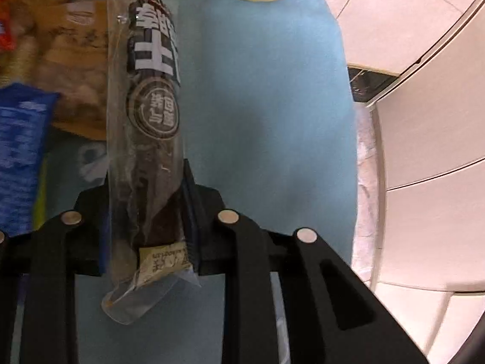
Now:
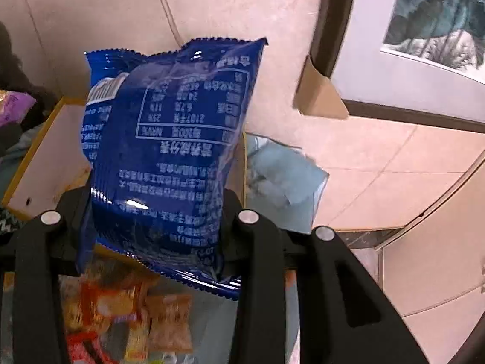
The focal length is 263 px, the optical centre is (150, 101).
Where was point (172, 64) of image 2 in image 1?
moved
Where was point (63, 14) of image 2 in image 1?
out of view
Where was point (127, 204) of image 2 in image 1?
moved
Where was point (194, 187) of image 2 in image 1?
moved
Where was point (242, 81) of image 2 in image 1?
moved
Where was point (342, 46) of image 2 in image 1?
out of view
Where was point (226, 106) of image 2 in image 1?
moved
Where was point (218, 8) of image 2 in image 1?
out of view
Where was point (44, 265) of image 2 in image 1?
on the gripper
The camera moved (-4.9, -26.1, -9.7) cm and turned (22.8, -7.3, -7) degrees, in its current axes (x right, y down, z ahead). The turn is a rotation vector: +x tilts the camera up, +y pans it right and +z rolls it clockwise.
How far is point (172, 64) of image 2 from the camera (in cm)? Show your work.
In image 1: it moved, so can't triangulate
Depth by eye ≈ 10.0 cm
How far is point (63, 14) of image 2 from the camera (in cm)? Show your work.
In image 1: out of view, so can't triangulate
Depth by eye ≈ 41.1 cm
